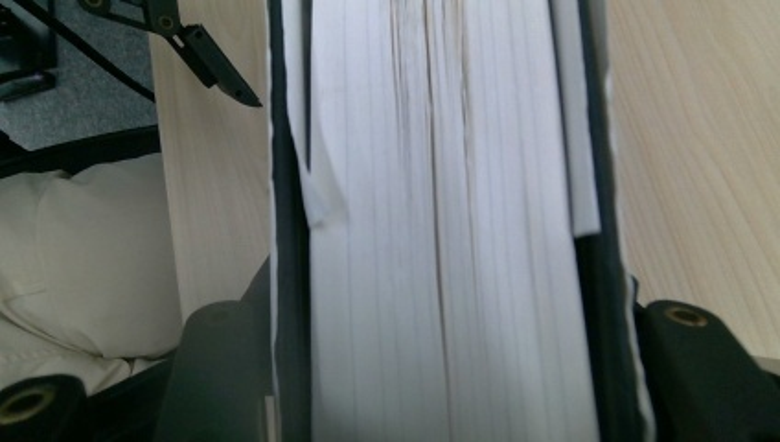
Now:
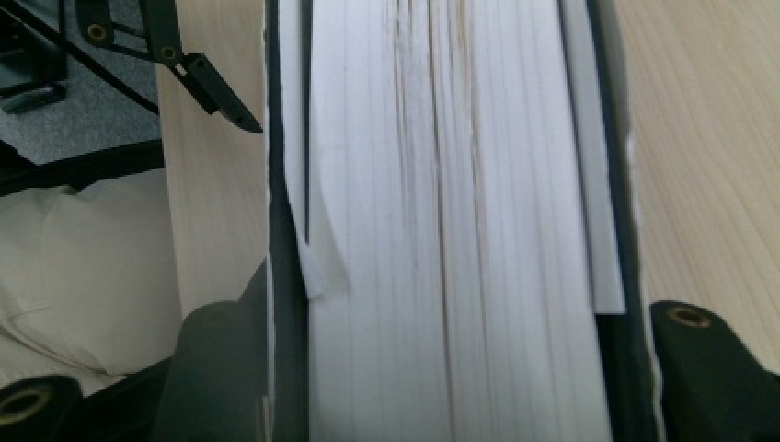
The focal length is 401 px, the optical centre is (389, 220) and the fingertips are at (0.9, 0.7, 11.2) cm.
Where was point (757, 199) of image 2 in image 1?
[743, 183]
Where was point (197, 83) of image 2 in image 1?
[196, 55]
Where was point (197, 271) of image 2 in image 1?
[196, 263]
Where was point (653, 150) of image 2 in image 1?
[643, 132]
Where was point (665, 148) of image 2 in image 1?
[654, 130]
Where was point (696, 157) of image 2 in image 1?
[684, 140]
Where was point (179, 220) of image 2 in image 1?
[176, 205]
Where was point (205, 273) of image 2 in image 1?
[204, 265]
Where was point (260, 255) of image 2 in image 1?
[259, 249]
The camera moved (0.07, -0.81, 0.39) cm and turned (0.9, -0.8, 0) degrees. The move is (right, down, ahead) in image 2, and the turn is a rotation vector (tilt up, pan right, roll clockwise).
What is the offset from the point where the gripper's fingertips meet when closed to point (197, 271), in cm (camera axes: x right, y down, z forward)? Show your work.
Match in image 1: (196, 263)
Lens distortion: small
Without the rotation = (196, 263) rotated by (-0.9, 0.8, 0) degrees = (203, 269)
Parallax in x = 203 - 197 = 6 px, too small to triangulate
Depth ~ 26.3 cm
Right of the camera = (x - centre x) * depth / focal length = (197 - 389) * 26.3 / 401 = -12.6 cm
Down from the camera = (y - centre y) * depth / focal length = (271 - 220) * 26.3 / 401 = 3.3 cm
From the fingertips = (right, down, depth) - fingertips = (-12.6, 3.3, 26.3) - (0.9, 0.7, 11.2) = (-13.5, 2.6, 15.1) cm
Between the fingers? no
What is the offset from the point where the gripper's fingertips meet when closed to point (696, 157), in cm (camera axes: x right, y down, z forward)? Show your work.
Match in image 1: (684, 140)
Lens distortion: small
Without the rotation = (684, 140) rotated by (-0.9, 0.8, 0) degrees = (692, 146)
Parallax in y = 146 - 157 = -11 px
Pixels from centre = 146 - 220 = -74 px
Depth = (focal length * move down - pixels from centre * move ahead) / parallax = (401 * (-0.81) - (-74) * 0.39) / (-11) = (-324.81 - (-28.86)) / (-11) = -295.95 / (-11) = 26.9 cm
Right of the camera ~ 20.8 cm
Down from the camera ~ -4.3 cm
From the fingertips = (right, down, depth) - fingertips = (20.8, -4.3, 26.9) - (0.9, 0.7, 11.2) = (19.9, -5.0, 15.7) cm
Between the fingers? no
